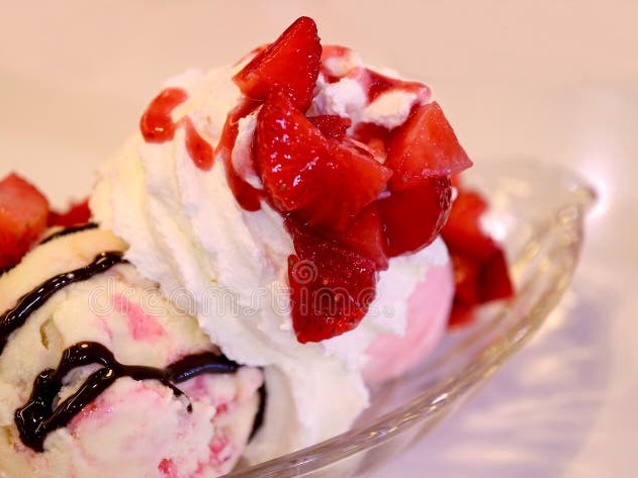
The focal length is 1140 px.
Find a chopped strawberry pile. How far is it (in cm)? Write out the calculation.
Position in the image: (340, 178)
Endpoints: (300, 20), (364, 314)
Span in pixels = sqrt((364 - 300)^2 + (314 - 20)^2) = 301 px
True span: about 5.7 cm
Depth = focal length * true span / span in pixels = 1140 * 5.7 / 301 = 21.6 cm
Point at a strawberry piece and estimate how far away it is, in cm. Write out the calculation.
Position in the image: (312, 168)
Endpoints: (258, 122), (362, 208)
Span in pixels = sqrt((362 - 258)^2 + (208 - 122)^2) = 135 px
True span: about 2.5 cm
Depth = focal length * true span / span in pixels = 1140 * 2.5 / 135 = 21.1 cm
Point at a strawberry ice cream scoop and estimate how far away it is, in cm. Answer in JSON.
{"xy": [93, 386], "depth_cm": 21.0}
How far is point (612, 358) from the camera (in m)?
0.280
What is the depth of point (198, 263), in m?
0.223
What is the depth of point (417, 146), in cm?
21.4
